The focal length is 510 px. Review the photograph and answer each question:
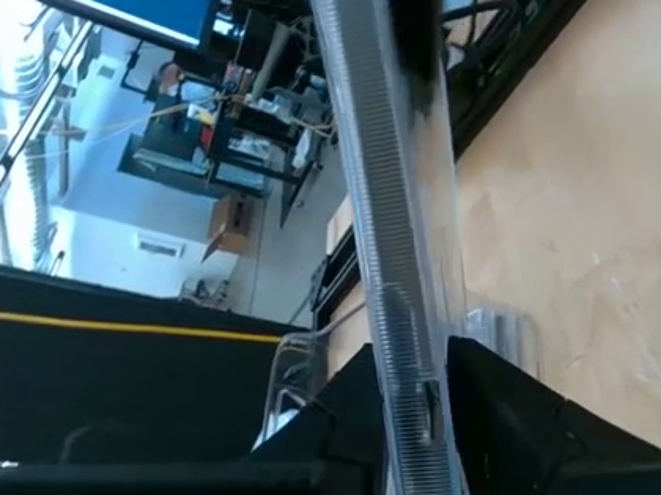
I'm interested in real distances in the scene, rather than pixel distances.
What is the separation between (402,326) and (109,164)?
13.422ft

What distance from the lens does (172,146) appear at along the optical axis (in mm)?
3825

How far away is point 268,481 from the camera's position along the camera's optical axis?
0.116 feet

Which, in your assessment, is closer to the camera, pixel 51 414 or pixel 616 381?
pixel 616 381

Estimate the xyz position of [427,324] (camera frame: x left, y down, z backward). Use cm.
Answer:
(-1.7, 1.3, -8.6)

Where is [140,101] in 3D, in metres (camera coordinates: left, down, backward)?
(1.364, -1.057, -3.824)

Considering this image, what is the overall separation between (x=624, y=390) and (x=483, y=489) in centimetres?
18.4

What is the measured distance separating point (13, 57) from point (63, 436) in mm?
3031

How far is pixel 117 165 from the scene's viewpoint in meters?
3.815

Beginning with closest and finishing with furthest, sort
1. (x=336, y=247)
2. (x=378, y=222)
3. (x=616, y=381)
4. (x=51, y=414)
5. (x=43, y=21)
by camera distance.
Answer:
(x=378, y=222)
(x=616, y=381)
(x=336, y=247)
(x=51, y=414)
(x=43, y=21)

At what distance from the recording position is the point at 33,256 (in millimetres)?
3727

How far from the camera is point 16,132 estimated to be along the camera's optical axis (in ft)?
11.841

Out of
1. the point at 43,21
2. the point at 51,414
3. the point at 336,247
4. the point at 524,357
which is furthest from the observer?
the point at 43,21

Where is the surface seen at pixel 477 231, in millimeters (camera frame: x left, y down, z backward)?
(-110, -12, -374)

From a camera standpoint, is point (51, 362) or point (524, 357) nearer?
point (524, 357)

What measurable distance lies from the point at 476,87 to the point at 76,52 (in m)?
3.975

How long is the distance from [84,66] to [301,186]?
5.614ft

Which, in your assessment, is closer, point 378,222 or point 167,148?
point 378,222

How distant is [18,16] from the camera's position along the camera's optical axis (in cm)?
355.0

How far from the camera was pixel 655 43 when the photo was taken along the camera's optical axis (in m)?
0.254

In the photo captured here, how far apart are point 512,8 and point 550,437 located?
1.233 feet

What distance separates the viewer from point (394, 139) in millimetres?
86

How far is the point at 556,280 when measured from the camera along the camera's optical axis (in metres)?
0.284
